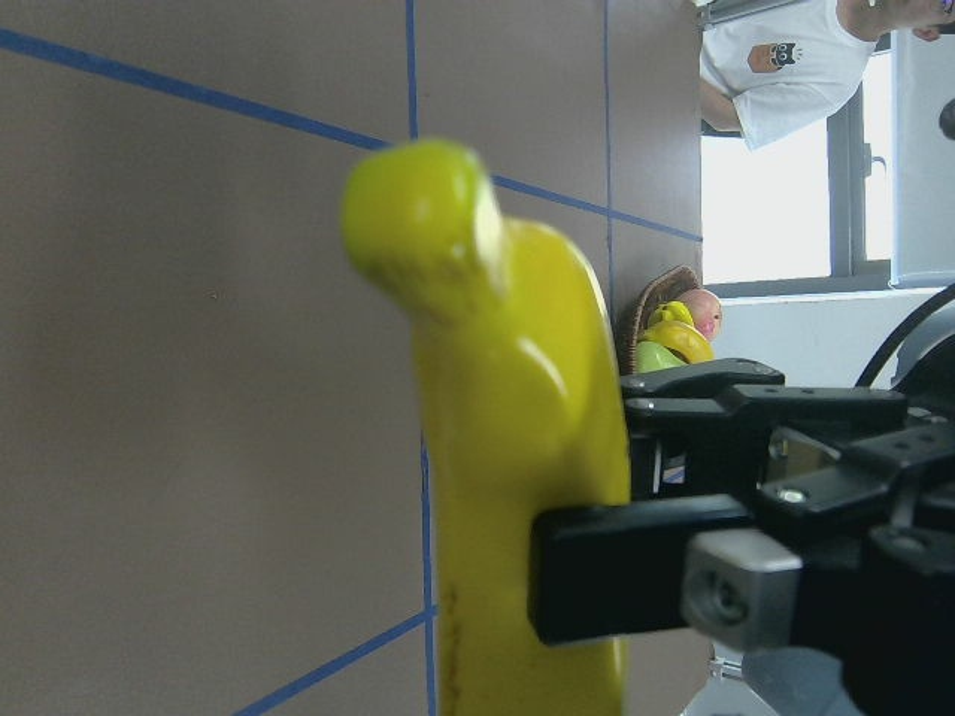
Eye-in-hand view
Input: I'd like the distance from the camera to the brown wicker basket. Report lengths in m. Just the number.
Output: 1.009
